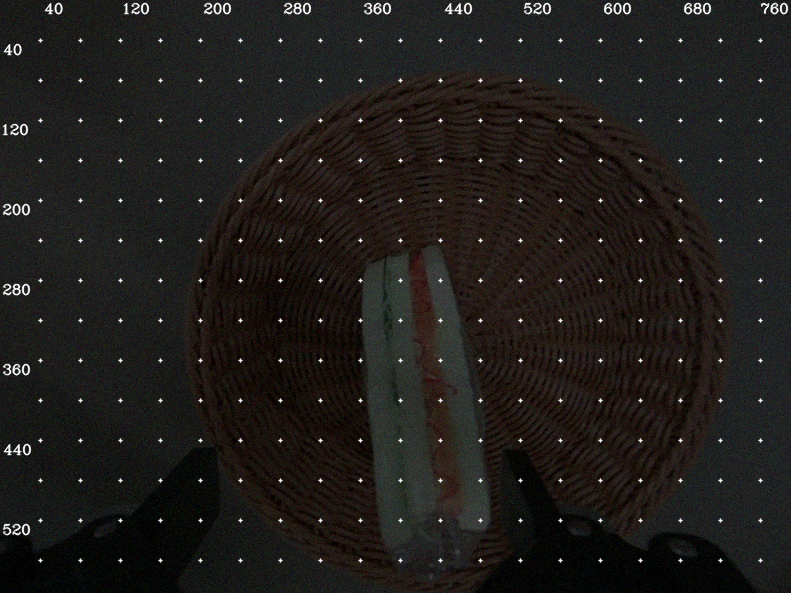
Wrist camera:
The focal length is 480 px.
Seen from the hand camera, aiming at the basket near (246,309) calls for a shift up.
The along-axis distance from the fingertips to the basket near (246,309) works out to 0.123 m.
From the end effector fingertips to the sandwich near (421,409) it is 0.060 m.
